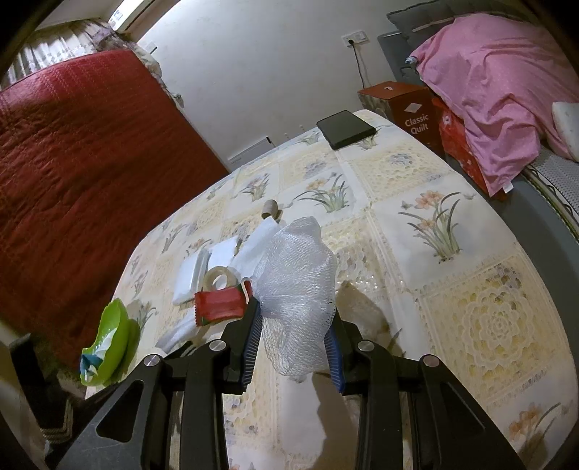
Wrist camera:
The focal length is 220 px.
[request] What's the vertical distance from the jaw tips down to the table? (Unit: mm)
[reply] 45 mm
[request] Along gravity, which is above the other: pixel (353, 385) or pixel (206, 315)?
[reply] pixel (353, 385)
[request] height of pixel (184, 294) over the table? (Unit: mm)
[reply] 16 mm
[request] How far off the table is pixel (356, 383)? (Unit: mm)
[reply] 73 mm
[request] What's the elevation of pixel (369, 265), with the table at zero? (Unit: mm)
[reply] 0 mm
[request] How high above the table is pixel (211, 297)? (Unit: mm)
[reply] 26 mm
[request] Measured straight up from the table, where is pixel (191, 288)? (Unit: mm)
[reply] 19 mm
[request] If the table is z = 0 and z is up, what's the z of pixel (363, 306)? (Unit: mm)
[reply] 0 mm
